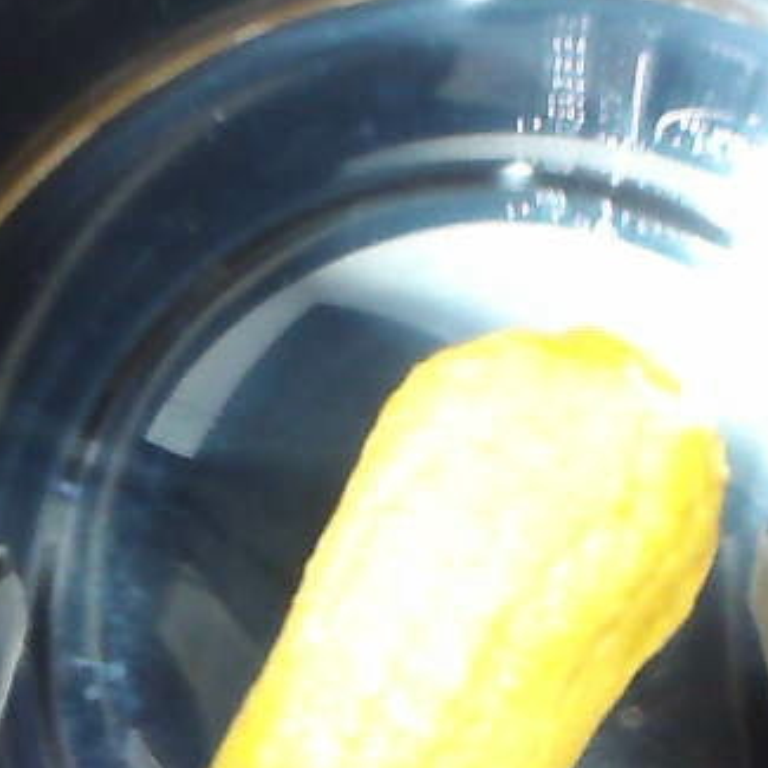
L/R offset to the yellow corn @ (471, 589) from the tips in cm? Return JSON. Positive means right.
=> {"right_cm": 0.7}
